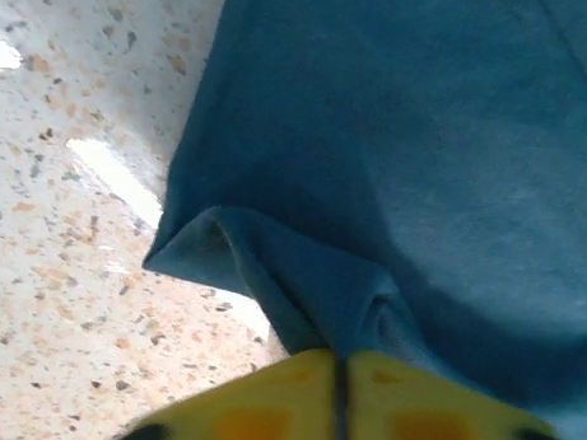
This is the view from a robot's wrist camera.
Tell me how far it is between the point at 119,349 and the point at 150,354. In millimetres, please. No need to be exact.
=> Around 8 mm.
Relative to the camera, is the point at 150,354 farther off than the point at 41,47? Return a boolean.
=> True
So how far away from us is the point at 119,349 in this picture in millimetres? No need to be exact.
=> Around 133 mm.
camera distance: the point at 215,360 less than the point at 445,393? Return a boolean.
=> False
Estimate depth: the point at 548,389. In millimetres, please. No need to be exact.
=> Around 147 mm.
